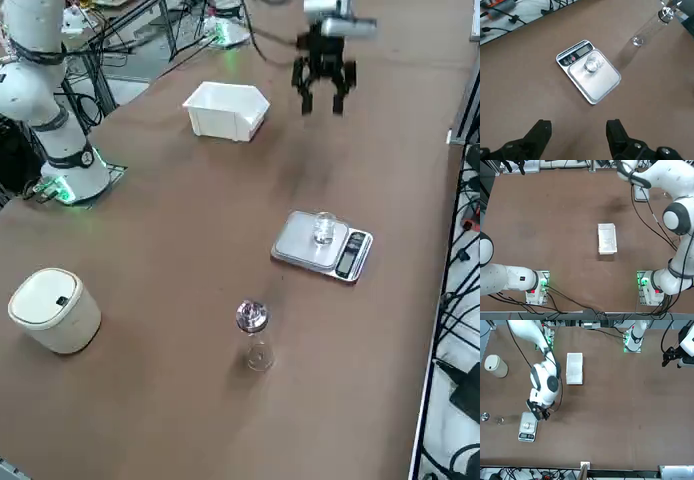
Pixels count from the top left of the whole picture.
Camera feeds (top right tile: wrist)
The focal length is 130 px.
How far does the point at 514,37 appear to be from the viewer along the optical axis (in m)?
0.418

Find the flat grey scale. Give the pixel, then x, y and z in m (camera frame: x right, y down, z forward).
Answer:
(595, 76), at (0.025, -0.015, 0.432)

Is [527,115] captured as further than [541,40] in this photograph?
No

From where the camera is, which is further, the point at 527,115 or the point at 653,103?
the point at 653,103

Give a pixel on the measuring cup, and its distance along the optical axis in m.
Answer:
(594, 62), 0.444 m

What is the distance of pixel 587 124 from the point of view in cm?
40.9

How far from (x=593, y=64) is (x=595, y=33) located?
165 mm

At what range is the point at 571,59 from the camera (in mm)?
436

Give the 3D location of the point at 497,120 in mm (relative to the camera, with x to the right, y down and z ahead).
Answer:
(-240, 103, 339)

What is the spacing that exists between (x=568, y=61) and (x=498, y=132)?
0.282 metres

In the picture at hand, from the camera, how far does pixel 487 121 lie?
33.2cm

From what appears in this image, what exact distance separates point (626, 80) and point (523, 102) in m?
0.371

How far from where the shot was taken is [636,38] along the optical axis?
556 mm

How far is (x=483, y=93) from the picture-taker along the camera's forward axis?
0.347 metres

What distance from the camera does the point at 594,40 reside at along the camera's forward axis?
0.516 metres

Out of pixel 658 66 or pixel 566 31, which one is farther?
pixel 658 66

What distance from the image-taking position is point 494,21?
411mm

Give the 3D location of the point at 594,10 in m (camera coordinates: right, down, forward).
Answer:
(0.027, -0.309, 0.561)

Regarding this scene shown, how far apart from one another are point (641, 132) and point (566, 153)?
10.65 inches
